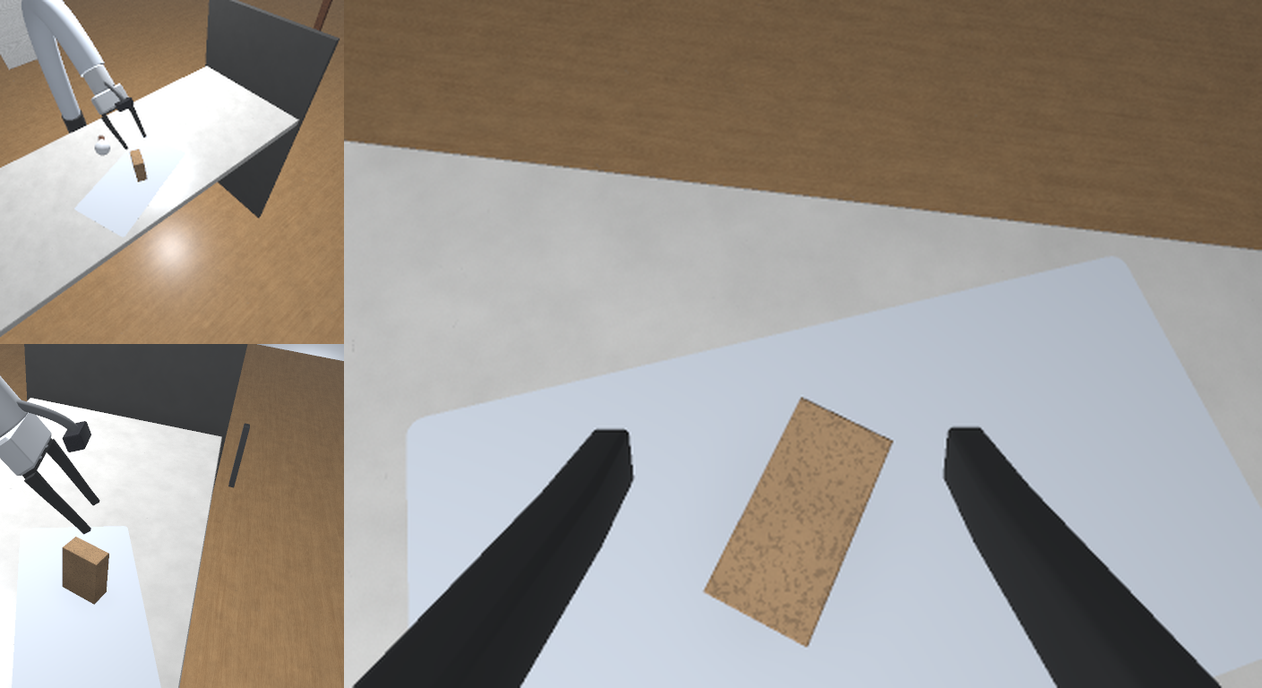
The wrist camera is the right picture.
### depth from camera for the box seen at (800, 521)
About 180 mm

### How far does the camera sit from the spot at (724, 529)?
About 267 mm

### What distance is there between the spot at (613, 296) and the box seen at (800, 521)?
About 185 mm

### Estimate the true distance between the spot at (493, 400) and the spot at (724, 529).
About 134 mm

